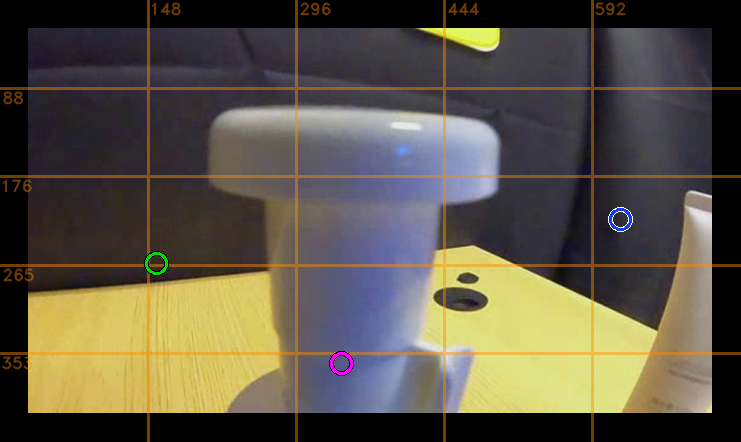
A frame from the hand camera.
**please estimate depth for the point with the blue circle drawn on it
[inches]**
23.1

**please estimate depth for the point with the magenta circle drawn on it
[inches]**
2.4

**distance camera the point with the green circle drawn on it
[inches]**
14.2

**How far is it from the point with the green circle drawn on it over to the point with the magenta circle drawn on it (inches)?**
14.4

